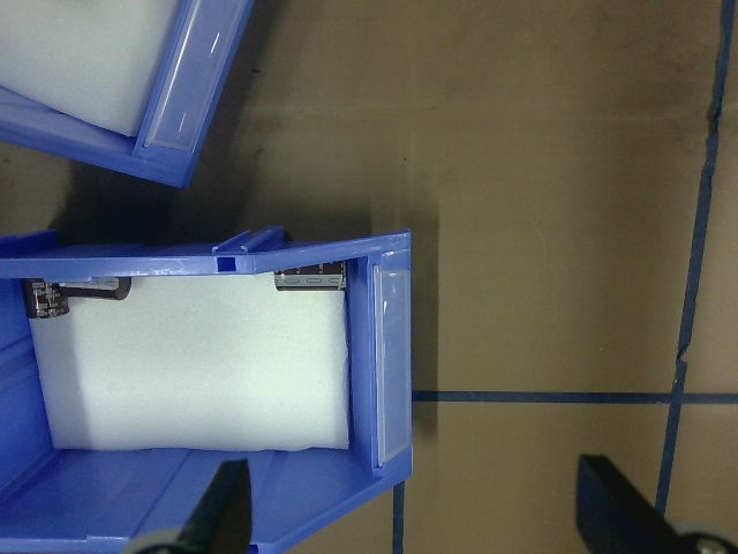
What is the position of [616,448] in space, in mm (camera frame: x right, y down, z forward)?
(216, 154, 475)

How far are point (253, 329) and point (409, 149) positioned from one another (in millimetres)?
189

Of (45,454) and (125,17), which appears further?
(45,454)

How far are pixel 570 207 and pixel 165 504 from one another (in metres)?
0.379

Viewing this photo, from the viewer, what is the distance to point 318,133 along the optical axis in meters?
0.421

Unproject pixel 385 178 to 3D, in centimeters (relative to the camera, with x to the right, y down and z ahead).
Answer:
(1.0, -7.8, 42.7)

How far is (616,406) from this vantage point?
466 millimetres

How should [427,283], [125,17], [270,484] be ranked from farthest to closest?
[427,283]
[270,484]
[125,17]

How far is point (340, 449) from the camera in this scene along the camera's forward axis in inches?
17.31

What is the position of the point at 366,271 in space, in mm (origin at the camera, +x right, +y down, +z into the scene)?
(-5, -3, 359)

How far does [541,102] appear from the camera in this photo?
411mm

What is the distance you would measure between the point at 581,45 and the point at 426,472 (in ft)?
1.241

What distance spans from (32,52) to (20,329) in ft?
0.672

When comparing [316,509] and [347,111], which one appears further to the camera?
[347,111]

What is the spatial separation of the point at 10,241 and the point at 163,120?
6.08 inches

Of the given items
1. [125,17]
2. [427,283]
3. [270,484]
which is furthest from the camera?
[427,283]

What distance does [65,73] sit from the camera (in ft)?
1.123

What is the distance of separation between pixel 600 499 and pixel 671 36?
1.290ft

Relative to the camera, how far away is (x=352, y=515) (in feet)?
1.636

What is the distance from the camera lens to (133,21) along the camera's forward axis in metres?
0.340

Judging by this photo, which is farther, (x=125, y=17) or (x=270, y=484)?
(x=270, y=484)

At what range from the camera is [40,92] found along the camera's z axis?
344mm

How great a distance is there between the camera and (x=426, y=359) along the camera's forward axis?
0.461m
